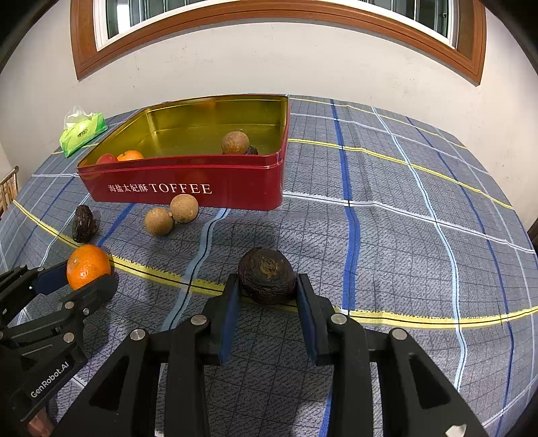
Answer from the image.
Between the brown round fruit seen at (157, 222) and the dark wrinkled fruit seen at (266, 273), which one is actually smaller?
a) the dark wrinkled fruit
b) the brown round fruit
b)
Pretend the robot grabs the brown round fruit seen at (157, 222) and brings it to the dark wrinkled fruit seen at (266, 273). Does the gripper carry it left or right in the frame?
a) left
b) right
b)
